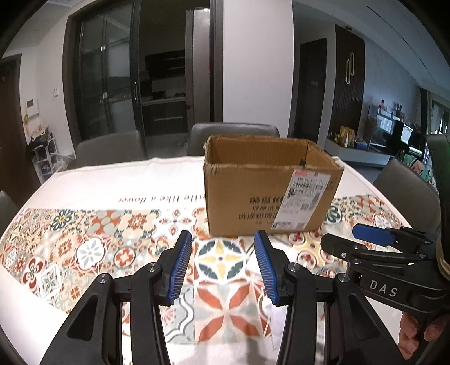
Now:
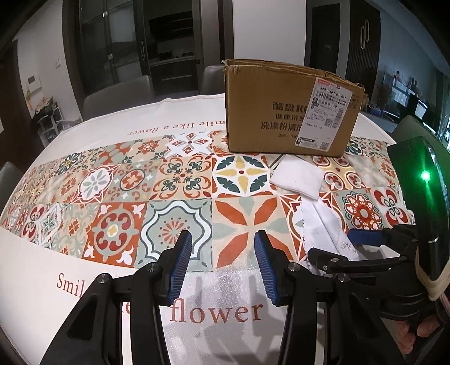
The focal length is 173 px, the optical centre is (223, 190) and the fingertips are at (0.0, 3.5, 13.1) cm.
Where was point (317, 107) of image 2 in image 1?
[293, 196]
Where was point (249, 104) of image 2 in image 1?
[227, 200]
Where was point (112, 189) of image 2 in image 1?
[106, 263]
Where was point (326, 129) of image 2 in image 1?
[302, 212]
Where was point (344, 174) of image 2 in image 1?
[319, 250]
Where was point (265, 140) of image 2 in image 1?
[243, 227]
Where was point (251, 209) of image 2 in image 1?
[227, 295]
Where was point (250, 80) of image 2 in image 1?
[227, 179]
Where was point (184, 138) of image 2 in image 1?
[170, 215]
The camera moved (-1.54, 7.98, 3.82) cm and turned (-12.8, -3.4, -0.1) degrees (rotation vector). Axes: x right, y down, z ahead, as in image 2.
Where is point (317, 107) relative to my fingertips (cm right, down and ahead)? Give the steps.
In image 1: (293, 196)
Lens distortion: too large to triangulate
Depth by eye ≈ 21.5 cm
Right of the camera ≈ 14.5 cm
Down from the camera ≈ -12.9 cm
Offset = (right, down, depth) − fingertips = (14.5, -12.9, 21.5) − (0.0, 3.5, 13.1) = (14.5, -16.4, 8.4) cm
Between the fingers? no
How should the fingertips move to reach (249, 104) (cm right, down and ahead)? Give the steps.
In image 1: (227, 200)
Lens distortion: too large to triangulate
Depth by eye ≈ 22.6 cm
Right of the camera ≈ 3.8 cm
Down from the camera ≈ -12.4 cm
Offset = (right, down, depth) − fingertips = (3.8, -12.4, 22.6) − (0.0, 3.5, 13.1) = (3.8, -15.9, 9.5) cm
Between the fingers? no
